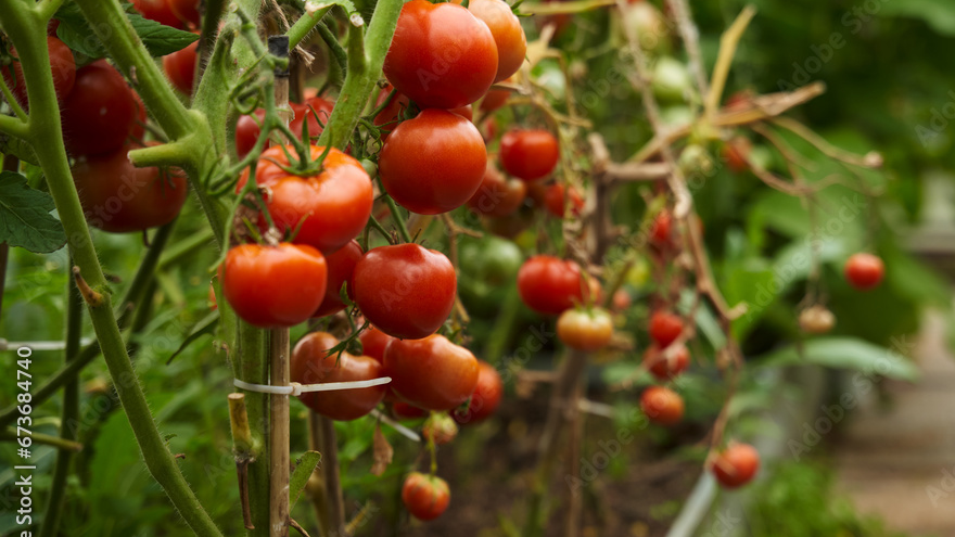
The white zip tie at <308, 387> measures 0.4 centimetres across.
The ripe red tomato at <317, 197> is approximately 6.5 centimetres in width.
The white zip tie at <308, 387> and the ripe red tomato at <317, 197> differ in depth, and the closer of them is the ripe red tomato.
